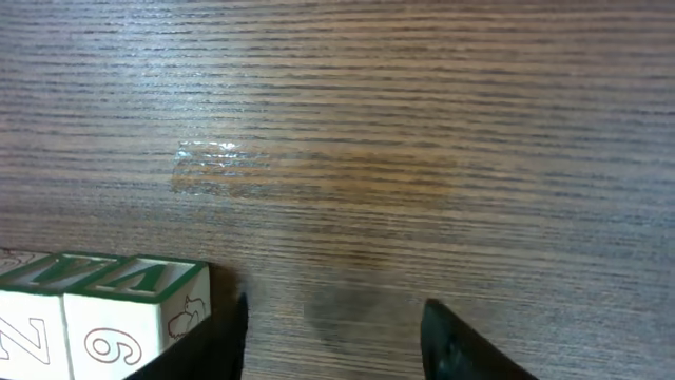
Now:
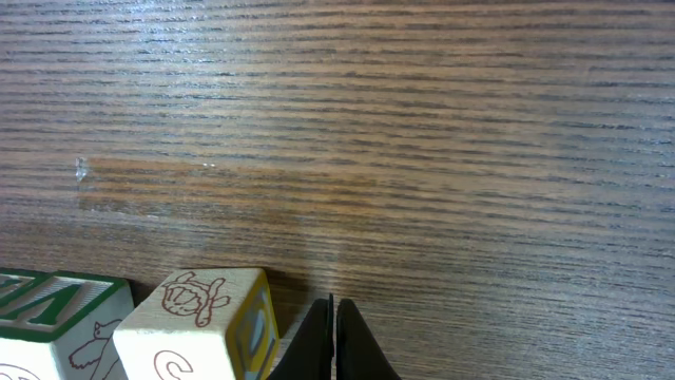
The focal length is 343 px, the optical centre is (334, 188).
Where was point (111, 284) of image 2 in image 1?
[193, 265]
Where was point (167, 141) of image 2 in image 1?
[266, 127]
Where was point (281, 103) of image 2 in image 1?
[375, 93]
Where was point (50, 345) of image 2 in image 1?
[156, 307]
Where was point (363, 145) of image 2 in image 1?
[446, 129]
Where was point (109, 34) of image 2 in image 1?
[227, 33]
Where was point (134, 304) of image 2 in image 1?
[211, 287]
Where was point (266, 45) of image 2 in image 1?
[367, 44]
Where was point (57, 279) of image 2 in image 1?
[140, 260]
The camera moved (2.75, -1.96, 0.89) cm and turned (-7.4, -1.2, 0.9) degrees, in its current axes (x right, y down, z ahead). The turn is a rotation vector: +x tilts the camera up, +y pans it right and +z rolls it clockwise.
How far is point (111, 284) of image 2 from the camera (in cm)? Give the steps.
Same point in image 1: (193, 265)
Lens distortion: small
Corrected for the turn = (193, 265) rotated by (7.4, 1.2, -0.9) degrees = (205, 221)
Disparity in x = 205 - 111 = 94 px
Pixels from centre = 205 - 334 = -129 px
Depth = (focal length * move right - pixels from centre * move ahead) / disparity = (343 * 2.75 - (-129) * 0.89) / 94 = (943.25 - (-114.81)) / 94 = 1058.06 / 94 = 11.3 cm
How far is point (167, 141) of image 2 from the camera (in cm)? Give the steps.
Same point in image 1: (266, 127)
Lens distortion: small
Corrected for the turn = (266, 127) rotated by (7.4, 1.2, -0.9) degrees = (270, 81)
Disparity in x = 270 - 167 = 103 px
Pixels from centre = 270 - 334 = -64 px
Depth = (focal length * move right - pixels from centre * move ahead) / disparity = (343 * 2.75 - (-64) * 0.89) / 103 = (943.25 - (-56.96)) / 103 = 1000.21 / 103 = 9.7 cm
